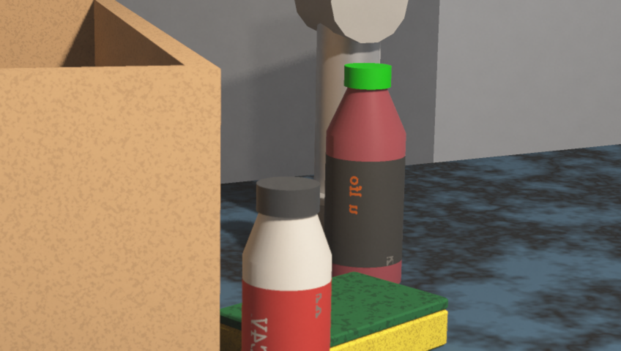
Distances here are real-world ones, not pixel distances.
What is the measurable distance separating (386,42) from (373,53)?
1356mm

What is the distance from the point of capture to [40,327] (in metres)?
0.582

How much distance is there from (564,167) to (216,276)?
2.253ft

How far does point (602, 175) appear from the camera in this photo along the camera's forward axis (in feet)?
3.915

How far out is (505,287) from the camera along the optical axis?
84.2 centimetres

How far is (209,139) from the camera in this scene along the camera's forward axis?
58.4 cm

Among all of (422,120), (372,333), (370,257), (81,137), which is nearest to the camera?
(81,137)

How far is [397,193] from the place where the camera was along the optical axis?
82.7cm

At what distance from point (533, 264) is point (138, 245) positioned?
0.389 meters

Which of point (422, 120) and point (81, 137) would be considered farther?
point (422, 120)

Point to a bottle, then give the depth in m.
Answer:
(286, 270), 0.598 m

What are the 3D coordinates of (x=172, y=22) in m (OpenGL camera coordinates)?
(-0.413, 0.459, -3.890)

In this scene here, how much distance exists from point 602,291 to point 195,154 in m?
0.360

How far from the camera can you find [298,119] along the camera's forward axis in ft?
12.160

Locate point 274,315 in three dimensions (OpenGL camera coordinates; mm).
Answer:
(-16, -65, -603)

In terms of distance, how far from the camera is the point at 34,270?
1.888ft

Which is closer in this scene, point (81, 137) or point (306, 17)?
point (81, 137)

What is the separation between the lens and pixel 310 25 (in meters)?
0.944
